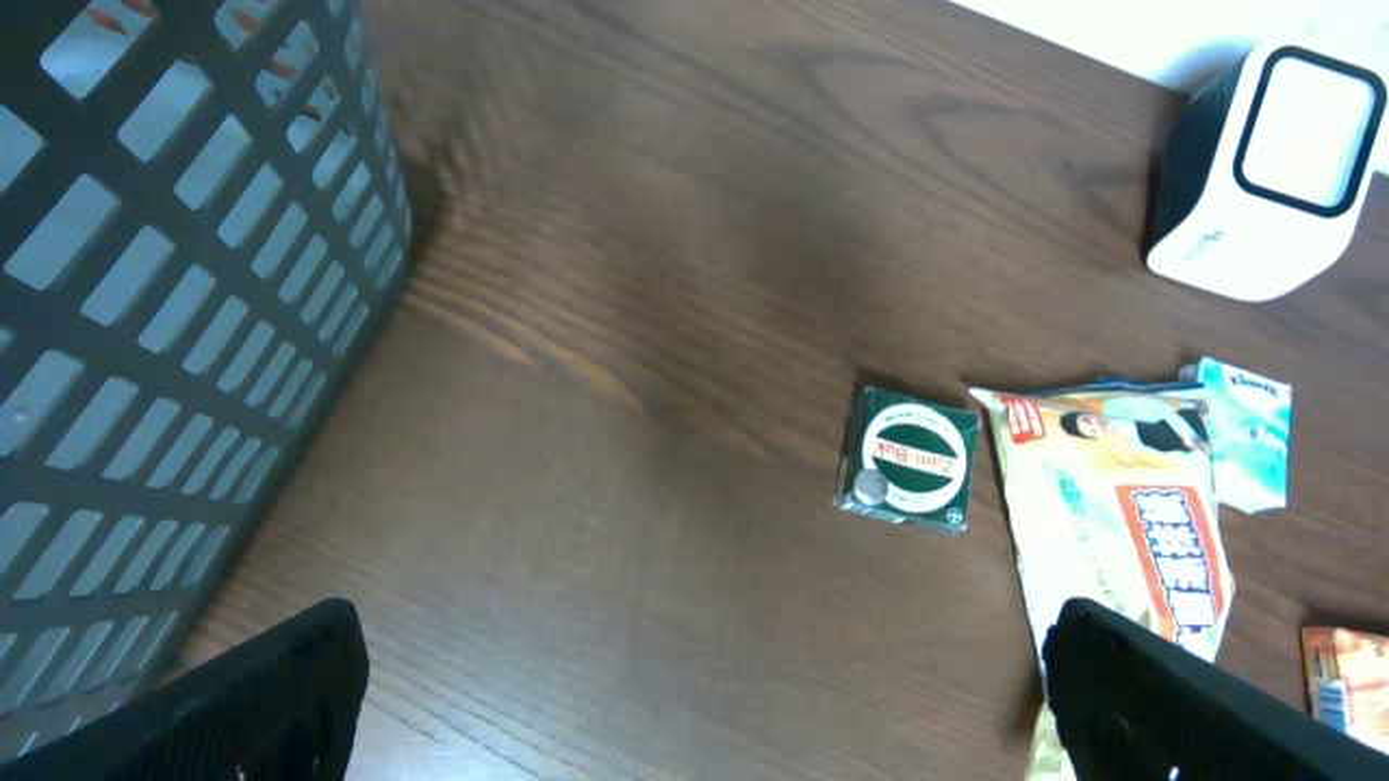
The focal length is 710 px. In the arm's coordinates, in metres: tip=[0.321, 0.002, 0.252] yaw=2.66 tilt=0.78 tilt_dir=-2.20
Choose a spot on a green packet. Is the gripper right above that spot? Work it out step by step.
Green packet: pixel (908, 437)
Where the gripper would land: (619, 625)
Gap right in the picture ≈ 0.141 m
Gap up in the picture ≈ 0.093 m
Picture right, in the arm's axes = (cos(yaw), sin(yaw)) = (cos(2.66), sin(2.66)) = (-0.886, 0.463)
Picture up, in the arm's axes = (-sin(yaw), cos(yaw)) = (-0.463, -0.886)
Move = gap right × picture right + gap up × picture up = 0.141 × (-0.886, 0.463) + 0.093 × (-0.463, -0.886) = (-0.168, -0.017) m
New position = tip + move = (0.321, 0.002) + (-0.168, -0.017) = (0.153, -0.015) m
Distance to move = √((-0.168)² + (-0.017)²) = 0.169 m
Lined up (within 0.02 m)? 0.169 ≥ 0.02, so no
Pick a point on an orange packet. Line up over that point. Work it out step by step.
Orange packet: pixel (1342, 654)
Where the gripper would land: (619, 625)
Gap right in the picture ≈ 0.377 m
Gap up in the picture ≈ -0.012 m
Picture right, in the arm's axes = (cos(yaw), sin(yaw)) = (cos(2.66), sin(2.66)) = (-0.886, 0.463)
Picture up, in the arm's axes = (-sin(yaw), cos(yaw)) = (-0.463, -0.886)
Move = gap right × picture right + gap up × picture up = 0.377 × (-0.886, 0.463) + (-0.012) × (-0.463, -0.886) = (-0.328, 0.185) m
New position = tip + move = (0.321, 0.002) + (-0.328, 0.185) = (-0.007, 0.187) m
Distance to move = √((-0.328)² + 0.185²) = 0.377 m
Lined up to begin with (within 0.02 m)? 0.377 ≥ 0.02, so no
